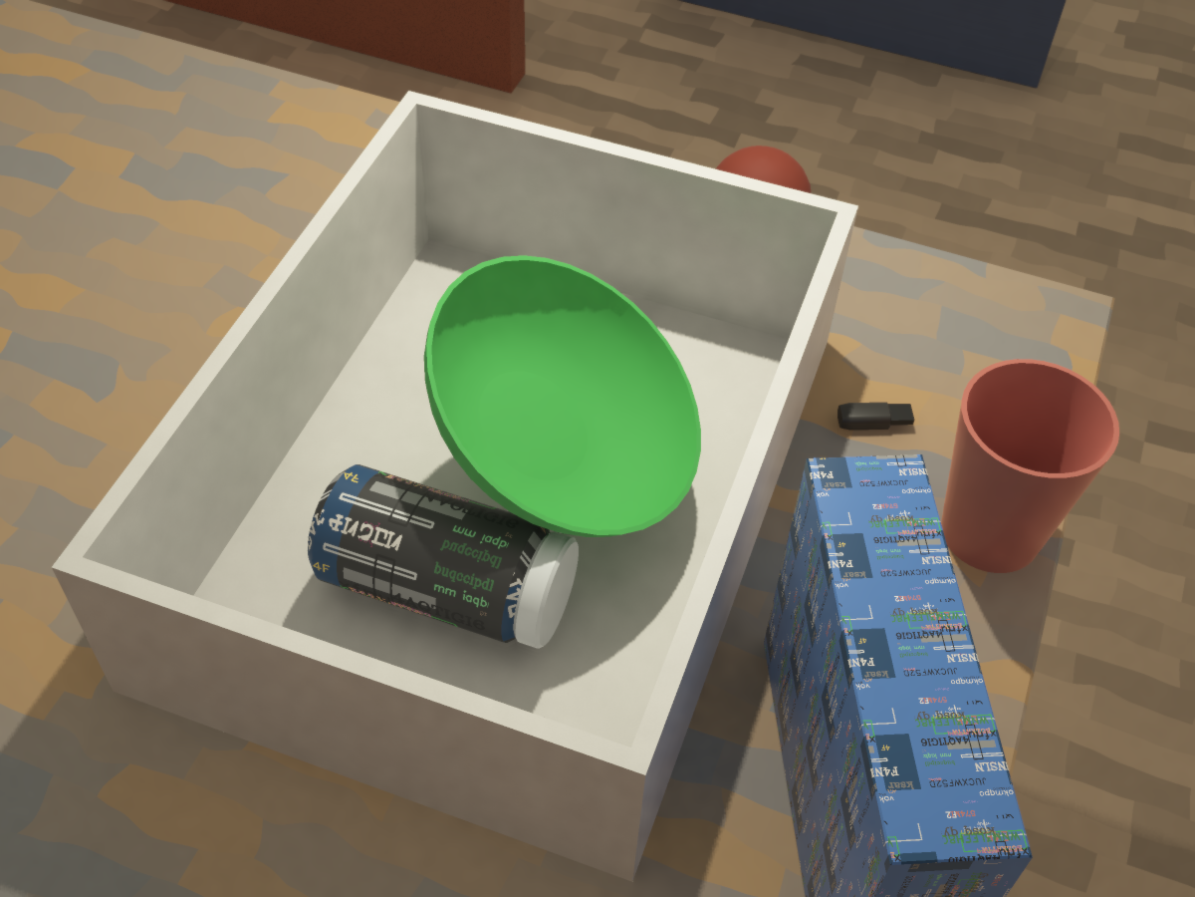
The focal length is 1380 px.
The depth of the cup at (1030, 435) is 0.811 m.
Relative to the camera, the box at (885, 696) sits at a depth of 0.572 m.
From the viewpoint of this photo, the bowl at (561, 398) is 0.824 m away.
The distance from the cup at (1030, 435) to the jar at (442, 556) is 0.352 m.
